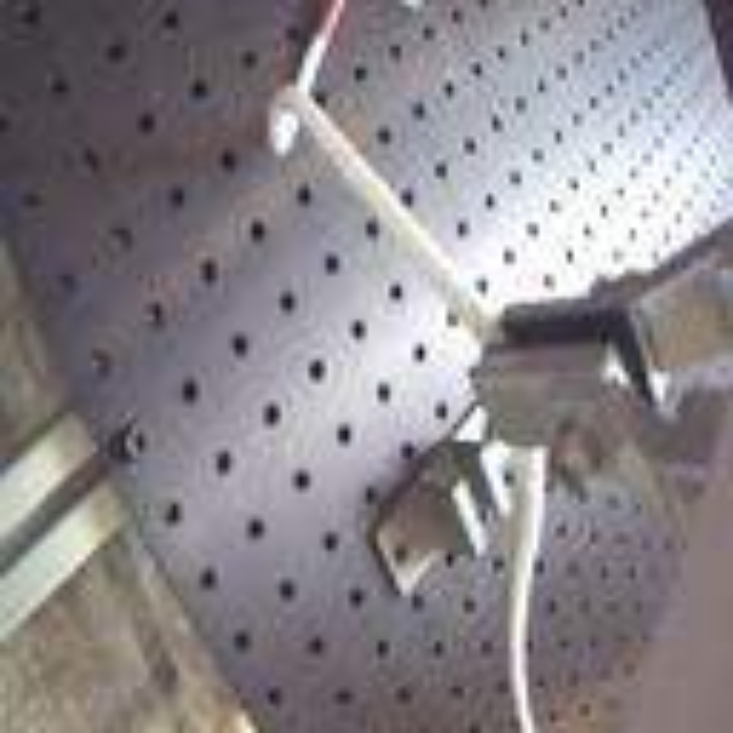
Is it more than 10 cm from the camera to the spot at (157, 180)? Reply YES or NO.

YES.

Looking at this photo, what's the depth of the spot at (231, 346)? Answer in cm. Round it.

~23 cm.

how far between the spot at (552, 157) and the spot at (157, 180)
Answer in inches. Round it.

~9 in.

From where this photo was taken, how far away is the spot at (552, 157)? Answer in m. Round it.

~0.34 m.

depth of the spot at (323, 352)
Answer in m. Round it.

~0.25 m.

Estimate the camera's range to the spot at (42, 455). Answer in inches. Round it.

~8 in.

